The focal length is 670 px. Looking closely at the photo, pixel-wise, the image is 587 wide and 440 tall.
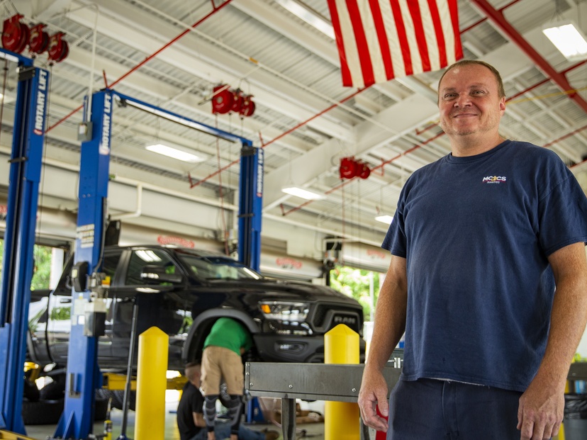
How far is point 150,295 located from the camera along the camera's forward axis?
662 centimetres

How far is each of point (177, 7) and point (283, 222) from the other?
30.2 feet

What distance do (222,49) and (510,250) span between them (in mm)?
10095

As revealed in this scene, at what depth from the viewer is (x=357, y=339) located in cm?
378

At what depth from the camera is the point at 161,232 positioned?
1377 cm

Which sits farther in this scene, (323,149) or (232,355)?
(323,149)

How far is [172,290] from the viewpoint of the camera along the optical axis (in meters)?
6.56

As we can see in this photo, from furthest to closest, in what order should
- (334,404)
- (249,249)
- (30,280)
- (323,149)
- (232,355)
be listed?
1. (323,149)
2. (249,249)
3. (30,280)
4. (232,355)
5. (334,404)

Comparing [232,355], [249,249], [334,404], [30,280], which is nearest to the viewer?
[334,404]

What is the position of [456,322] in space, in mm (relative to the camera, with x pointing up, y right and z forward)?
(-270, 432, 1748)

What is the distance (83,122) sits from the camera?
7.03m

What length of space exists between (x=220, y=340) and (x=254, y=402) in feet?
9.90

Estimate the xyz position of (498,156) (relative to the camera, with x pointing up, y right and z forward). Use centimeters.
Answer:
(18, 58, 187)

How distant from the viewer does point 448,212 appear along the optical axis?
1.85m

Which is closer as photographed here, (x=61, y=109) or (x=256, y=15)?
(x=256, y=15)

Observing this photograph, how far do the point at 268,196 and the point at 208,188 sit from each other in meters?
1.80

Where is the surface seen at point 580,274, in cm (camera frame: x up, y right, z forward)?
(-14, 73, 168)

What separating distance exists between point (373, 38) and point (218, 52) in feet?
14.9

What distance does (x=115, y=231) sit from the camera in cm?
827

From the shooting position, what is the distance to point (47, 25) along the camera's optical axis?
9296 millimetres

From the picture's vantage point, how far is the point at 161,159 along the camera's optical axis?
1526cm

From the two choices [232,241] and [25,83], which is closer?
[25,83]

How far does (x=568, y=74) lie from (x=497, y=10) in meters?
5.96
